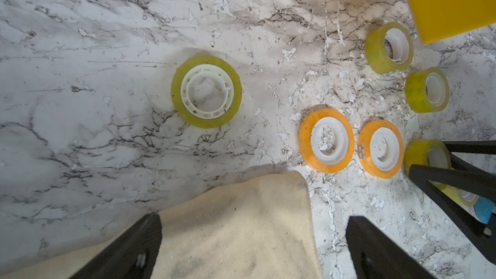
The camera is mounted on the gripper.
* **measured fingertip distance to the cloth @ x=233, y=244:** 6.5 centimetres
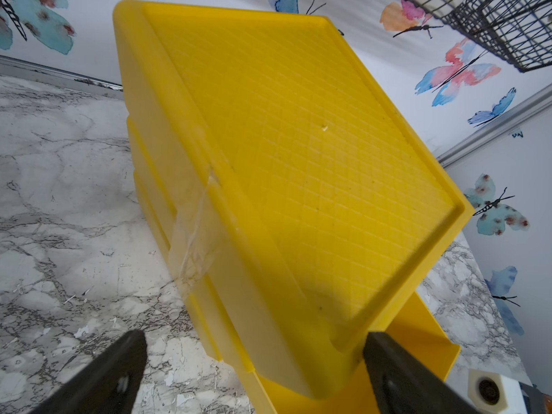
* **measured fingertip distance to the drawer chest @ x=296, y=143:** 9.8 centimetres
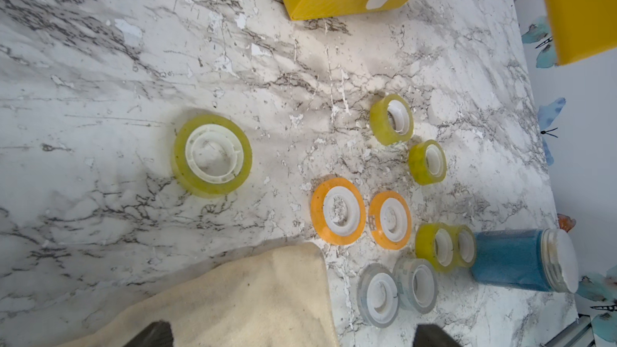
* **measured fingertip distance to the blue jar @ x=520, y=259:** 30.8 centimetres
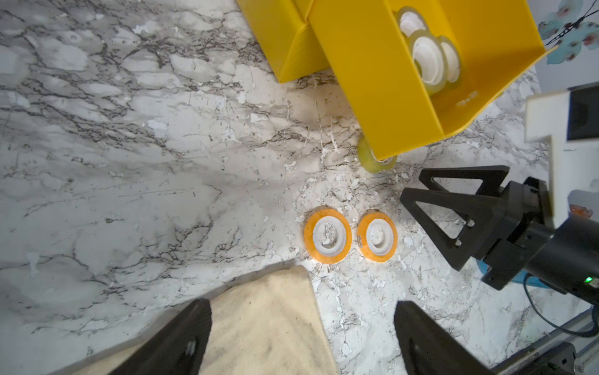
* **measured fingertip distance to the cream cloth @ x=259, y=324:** 11.7 centimetres
